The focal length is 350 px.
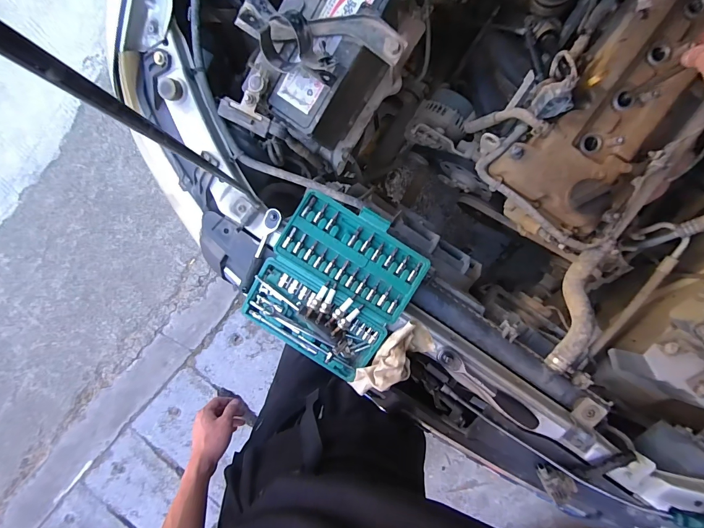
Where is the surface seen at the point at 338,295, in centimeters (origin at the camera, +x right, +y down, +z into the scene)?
(-2.3, 5.2, 56.7)

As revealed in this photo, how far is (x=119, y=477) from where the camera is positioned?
191.5cm

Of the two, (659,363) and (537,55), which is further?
(659,363)

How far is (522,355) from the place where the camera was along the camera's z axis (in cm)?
61.5

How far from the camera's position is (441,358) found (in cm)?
56.9

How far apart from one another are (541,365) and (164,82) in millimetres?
769

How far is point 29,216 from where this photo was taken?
1.777 metres

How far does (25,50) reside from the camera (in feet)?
0.317

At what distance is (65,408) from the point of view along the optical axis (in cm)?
185.7

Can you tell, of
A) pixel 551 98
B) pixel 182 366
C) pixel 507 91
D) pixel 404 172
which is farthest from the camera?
pixel 182 366

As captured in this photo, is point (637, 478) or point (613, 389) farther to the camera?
point (613, 389)

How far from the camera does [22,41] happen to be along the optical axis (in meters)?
0.095

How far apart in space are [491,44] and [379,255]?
52.0 centimetres

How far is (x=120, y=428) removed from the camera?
6.006ft

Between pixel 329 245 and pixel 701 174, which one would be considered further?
pixel 701 174

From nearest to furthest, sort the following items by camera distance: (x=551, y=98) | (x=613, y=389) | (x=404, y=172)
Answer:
(x=551, y=98)
(x=613, y=389)
(x=404, y=172)

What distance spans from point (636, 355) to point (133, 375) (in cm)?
207.8

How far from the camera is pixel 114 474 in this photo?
6.261ft

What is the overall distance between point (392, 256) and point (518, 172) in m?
0.267

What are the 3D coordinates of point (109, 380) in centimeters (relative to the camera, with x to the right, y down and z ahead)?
(-129.3, 62.2, 180.6)

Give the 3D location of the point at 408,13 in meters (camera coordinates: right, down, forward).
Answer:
(0.102, -0.455, 0.654)

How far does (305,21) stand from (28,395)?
8.069 ft

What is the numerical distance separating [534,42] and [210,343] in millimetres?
1679
